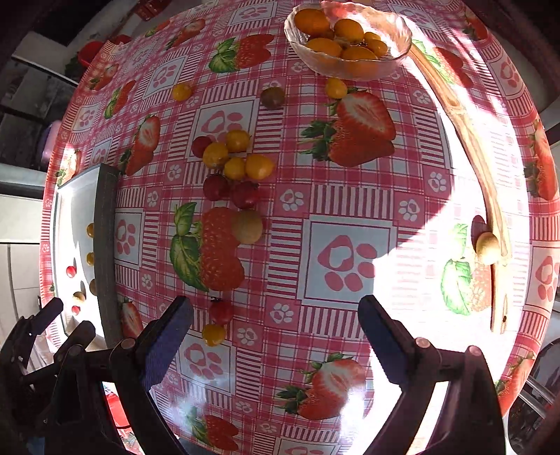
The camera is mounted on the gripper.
camera distance difference the spot at [102, 138] vs the spot at [268, 324]	8.2 centimetres
the spot at [449, 234] vs the spot at [177, 371] farther	the spot at [177, 371]
spatial distance the spot at [102, 138] to the spot at [302, 331]	42.4 centimetres
camera range to the spot at [232, 199]	17.2 centimetres
the spot at [302, 331] observed depth	16.9 centimetres
real distance the spot at [268, 324] to the spot at [449, 234]	17.6 centimetres
